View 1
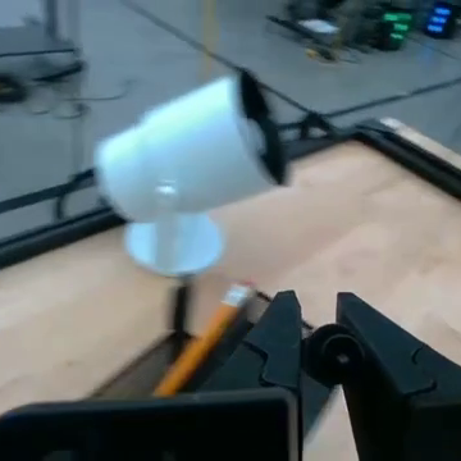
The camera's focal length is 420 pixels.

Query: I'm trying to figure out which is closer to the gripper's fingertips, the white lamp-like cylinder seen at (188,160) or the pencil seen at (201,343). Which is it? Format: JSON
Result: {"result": "pencil"}
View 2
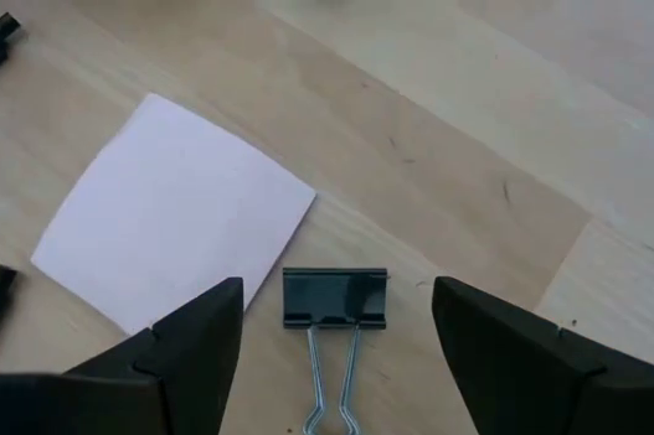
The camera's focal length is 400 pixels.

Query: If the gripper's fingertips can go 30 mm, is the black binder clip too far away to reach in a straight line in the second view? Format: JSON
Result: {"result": false}
